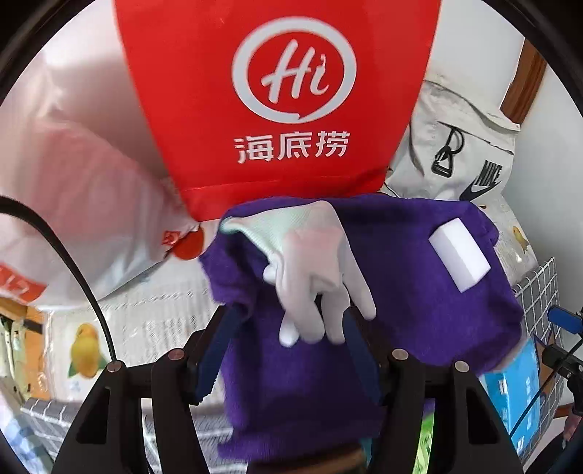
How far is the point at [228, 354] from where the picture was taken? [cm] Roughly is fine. Depth: 15 centimetres.
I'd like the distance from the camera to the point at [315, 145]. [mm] Estimated at 173 millimetres.
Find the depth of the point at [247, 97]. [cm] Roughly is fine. Roughly 12 centimetres from the viewpoint.
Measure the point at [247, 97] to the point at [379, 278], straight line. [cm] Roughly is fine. About 20 centimetres.
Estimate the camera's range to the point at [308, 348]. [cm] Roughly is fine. Roughly 17 centimetres from the viewpoint.
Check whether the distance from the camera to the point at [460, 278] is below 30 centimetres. Yep
